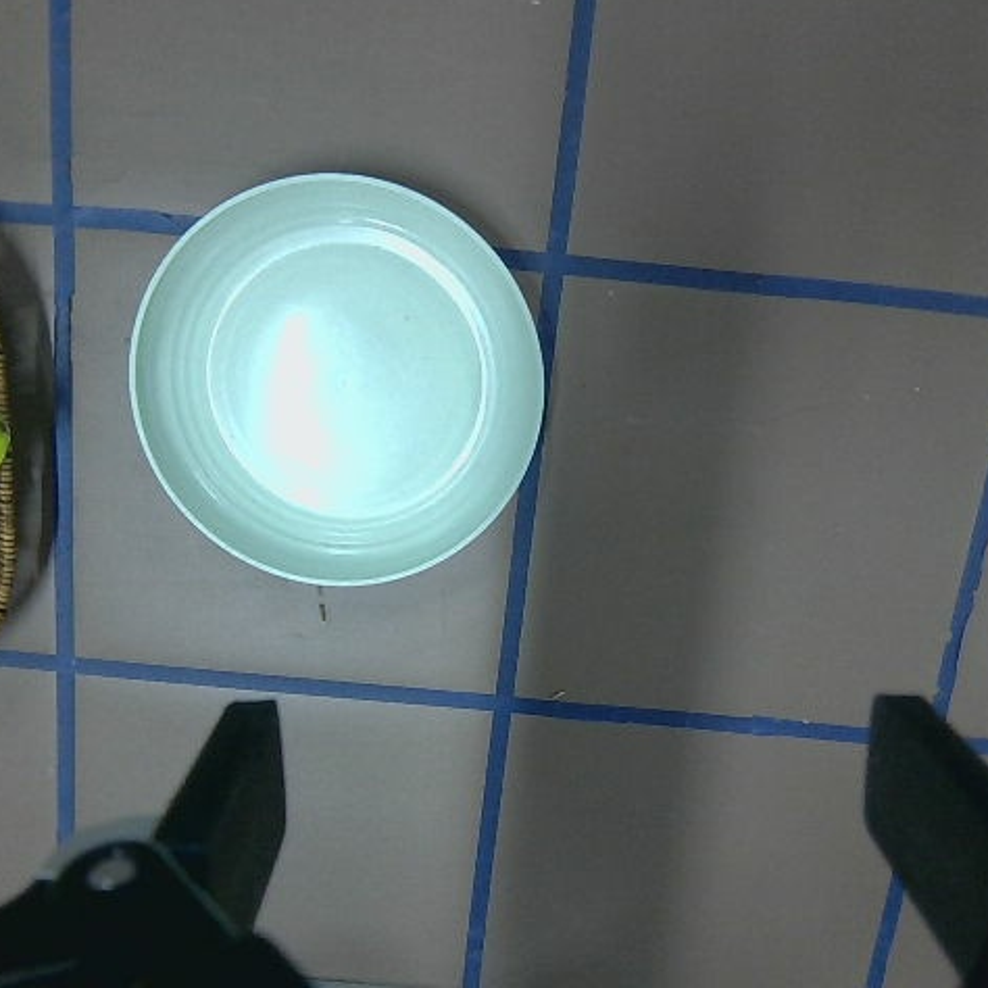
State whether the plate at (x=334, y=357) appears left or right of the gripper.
left
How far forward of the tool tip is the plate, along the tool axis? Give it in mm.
325 mm
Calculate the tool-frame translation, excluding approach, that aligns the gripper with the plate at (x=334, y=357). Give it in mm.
left 100 mm, up 34 mm
